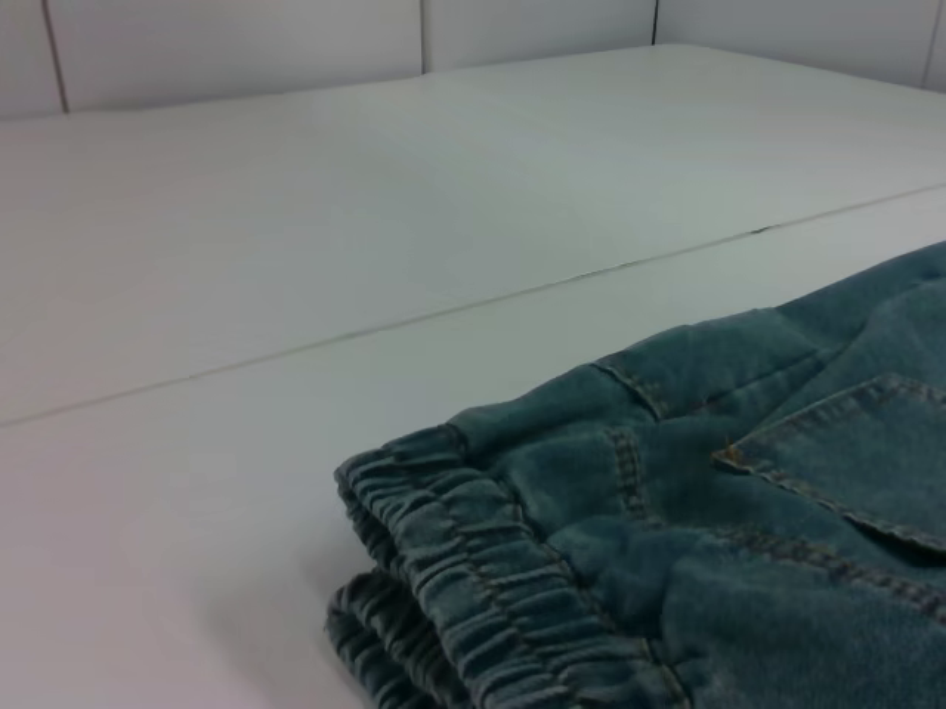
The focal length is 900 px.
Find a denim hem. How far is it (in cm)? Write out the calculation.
Position in the image: (526, 641)
Edge pixels: (411, 682), (553, 551)
Size in the image = sqrt((553 - 411)^2 + (682 - 551)^2) = 193 px
Actual size: about 5.4 cm
Distance = focal length * actual size / size in the image = 900 * 5.4 / 193 = 25.2 cm
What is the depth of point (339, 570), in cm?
30.5
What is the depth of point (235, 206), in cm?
64.2
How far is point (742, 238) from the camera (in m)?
0.584
